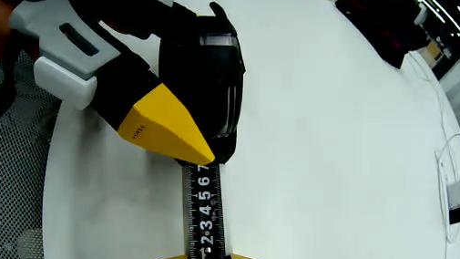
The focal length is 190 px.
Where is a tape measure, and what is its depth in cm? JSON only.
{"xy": [203, 202], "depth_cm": 11.7}
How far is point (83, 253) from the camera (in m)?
0.122
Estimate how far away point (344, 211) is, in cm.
13.7
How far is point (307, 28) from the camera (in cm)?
22.5
